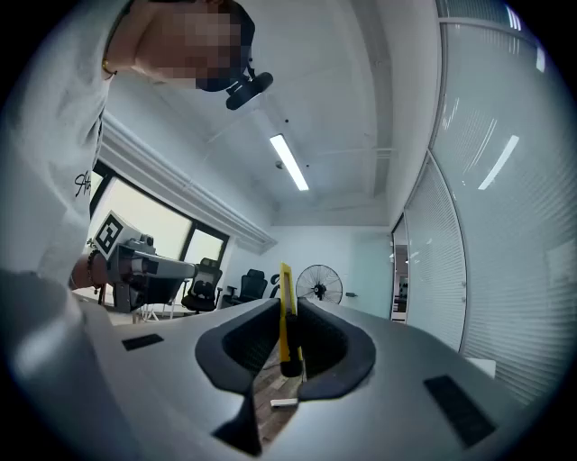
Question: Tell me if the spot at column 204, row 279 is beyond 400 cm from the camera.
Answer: no

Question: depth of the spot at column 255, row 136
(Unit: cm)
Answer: about 224 cm

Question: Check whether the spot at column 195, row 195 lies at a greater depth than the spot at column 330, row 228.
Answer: no

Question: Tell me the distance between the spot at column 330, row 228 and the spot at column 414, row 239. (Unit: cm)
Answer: about 195 cm

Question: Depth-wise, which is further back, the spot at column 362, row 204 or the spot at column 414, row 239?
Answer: the spot at column 362, row 204

